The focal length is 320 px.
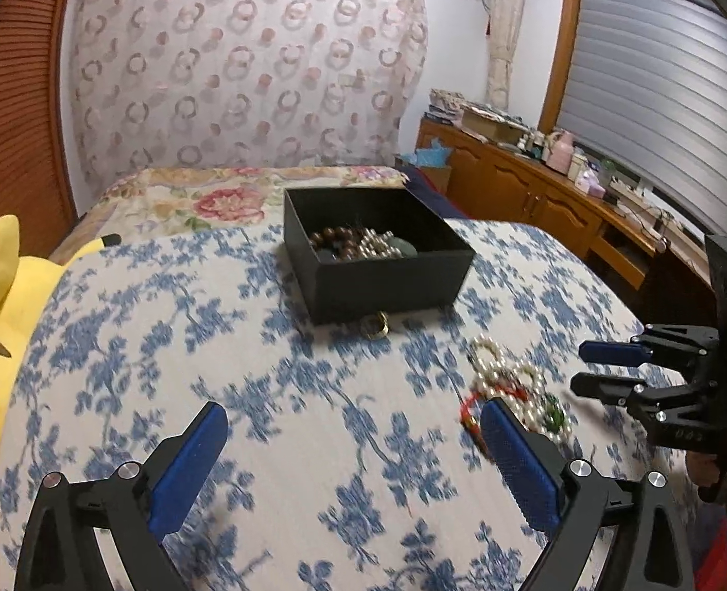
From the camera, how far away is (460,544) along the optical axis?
121 mm

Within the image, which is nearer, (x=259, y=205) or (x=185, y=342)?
(x=185, y=342)

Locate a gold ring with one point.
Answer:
[376,327]

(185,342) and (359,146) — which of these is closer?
(185,342)

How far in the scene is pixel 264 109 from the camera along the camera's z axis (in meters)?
1.662

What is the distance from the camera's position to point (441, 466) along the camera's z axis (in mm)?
158

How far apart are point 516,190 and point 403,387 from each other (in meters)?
1.587

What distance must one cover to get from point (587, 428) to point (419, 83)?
7.774 feet

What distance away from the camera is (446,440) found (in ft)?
0.562

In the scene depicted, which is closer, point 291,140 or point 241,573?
point 241,573

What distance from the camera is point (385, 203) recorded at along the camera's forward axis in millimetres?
321

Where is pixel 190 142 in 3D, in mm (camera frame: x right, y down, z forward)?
(-1064, -969, 1595)

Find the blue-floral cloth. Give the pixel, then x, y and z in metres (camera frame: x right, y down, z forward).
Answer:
(263,412), at (-0.058, 0.067, 0.168)

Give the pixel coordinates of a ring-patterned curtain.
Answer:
(247,77)

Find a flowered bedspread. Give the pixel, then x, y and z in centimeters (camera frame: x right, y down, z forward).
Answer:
(211, 195), at (-55.5, -37.5, 103.6)

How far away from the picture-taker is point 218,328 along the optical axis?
21.1 cm

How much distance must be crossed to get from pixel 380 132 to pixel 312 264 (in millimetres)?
2136

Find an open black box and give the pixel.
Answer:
(386, 278)

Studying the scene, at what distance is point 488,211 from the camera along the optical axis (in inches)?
65.00

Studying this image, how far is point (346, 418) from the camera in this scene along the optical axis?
17.5 cm

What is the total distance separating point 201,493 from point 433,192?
1.362 meters

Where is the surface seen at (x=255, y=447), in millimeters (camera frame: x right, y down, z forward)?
(-58, 82, 150)
